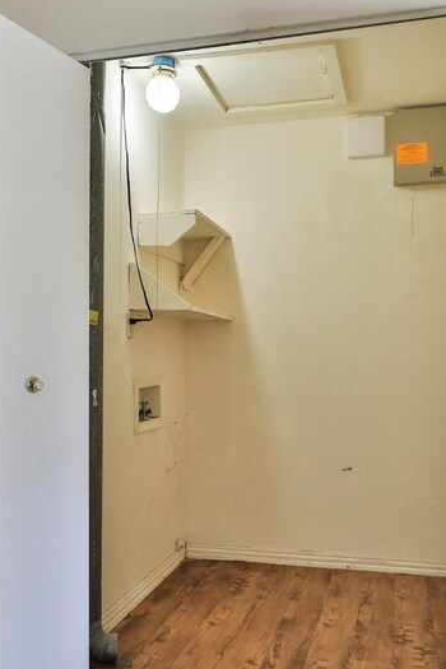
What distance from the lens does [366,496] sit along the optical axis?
3.28 m

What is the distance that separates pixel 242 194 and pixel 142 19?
1.76 meters

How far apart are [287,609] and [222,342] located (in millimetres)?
1513

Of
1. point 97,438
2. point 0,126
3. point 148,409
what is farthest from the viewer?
point 148,409

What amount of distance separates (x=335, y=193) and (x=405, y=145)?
43cm

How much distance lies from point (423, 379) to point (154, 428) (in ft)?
4.74

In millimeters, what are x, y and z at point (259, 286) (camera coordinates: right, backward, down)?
(212, -3530, -262)

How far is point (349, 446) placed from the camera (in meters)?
3.33

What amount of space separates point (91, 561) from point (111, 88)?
1905mm

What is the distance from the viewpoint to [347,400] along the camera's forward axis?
132 inches

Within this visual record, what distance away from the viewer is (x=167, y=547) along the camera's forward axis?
325 centimetres

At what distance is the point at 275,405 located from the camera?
11.4 ft

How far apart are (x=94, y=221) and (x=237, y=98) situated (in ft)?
4.27

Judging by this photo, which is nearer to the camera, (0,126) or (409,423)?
(0,126)

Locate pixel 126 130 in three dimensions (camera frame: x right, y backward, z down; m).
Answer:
(-0.42, -2.86, -0.89)

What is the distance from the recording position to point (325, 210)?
11.3ft

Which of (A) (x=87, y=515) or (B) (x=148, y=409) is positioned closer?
(A) (x=87, y=515)

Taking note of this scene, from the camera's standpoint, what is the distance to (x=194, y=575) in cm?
320

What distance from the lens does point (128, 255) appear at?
2.84m

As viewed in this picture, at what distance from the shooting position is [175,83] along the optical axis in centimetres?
265

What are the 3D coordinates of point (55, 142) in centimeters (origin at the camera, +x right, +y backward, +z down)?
(-44, -173, -50)

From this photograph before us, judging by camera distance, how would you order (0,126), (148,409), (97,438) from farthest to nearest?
(148,409) → (97,438) → (0,126)

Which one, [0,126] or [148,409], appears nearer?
[0,126]
